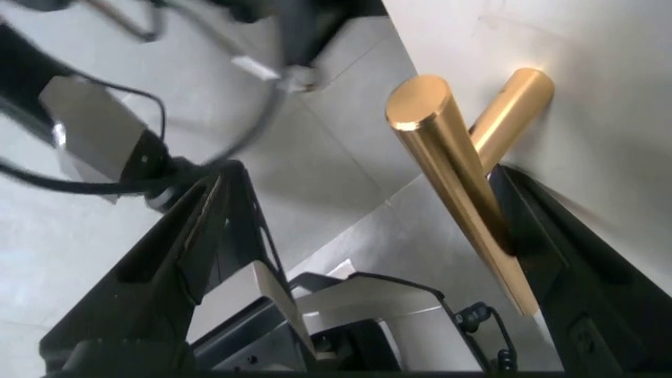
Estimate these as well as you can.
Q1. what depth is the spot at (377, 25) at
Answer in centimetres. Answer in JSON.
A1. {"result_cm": 56.9}

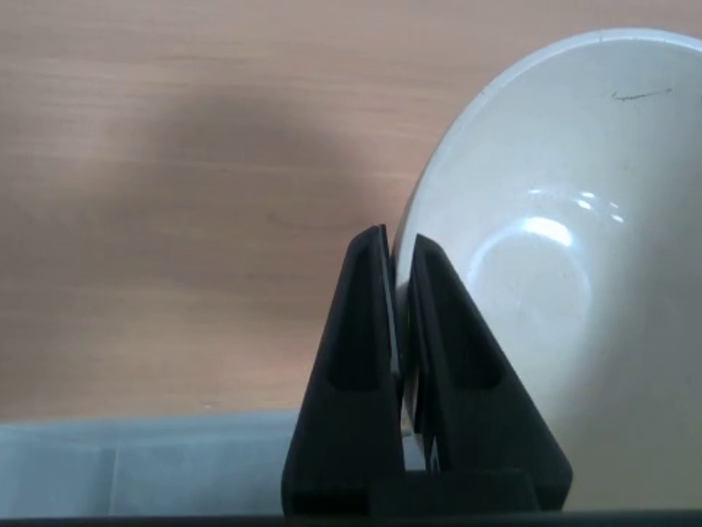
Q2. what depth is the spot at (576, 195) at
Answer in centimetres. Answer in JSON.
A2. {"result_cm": 15.4}

